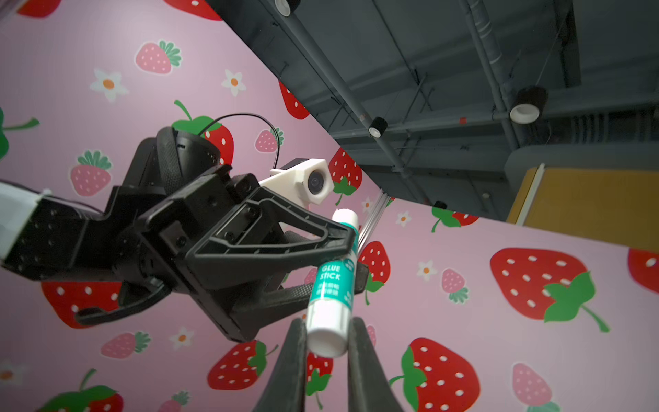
Checking: how far is pixel x=206, y=227 from my camera right now in meters? Answer in a sentence.
Measured from the camera, pixel x=206, y=227 is 0.133 metres away.

Please give distance of pixel x=206, y=227 from pixel x=270, y=262. Measure in meters. Answer in a sentence.
Measured in 3D, the distance from pixel x=206, y=227 to pixel x=270, y=262 is 0.047 metres.

depth of pixel x=348, y=194
Measure in meters. Answer in a sentence.
Pixel x=348, y=194 is at a depth of 0.867 metres.

Which is the far one, pixel x=135, y=388 or pixel x=552, y=35? Answer in a sentence.
Of pixel x=135, y=388 and pixel x=552, y=35, the one farther from the camera is pixel x=552, y=35.

Range to pixel x=573, y=369 in meters? Answer in a sentence.
From the viewpoint of this photo, pixel x=573, y=369 is 0.426 metres away.

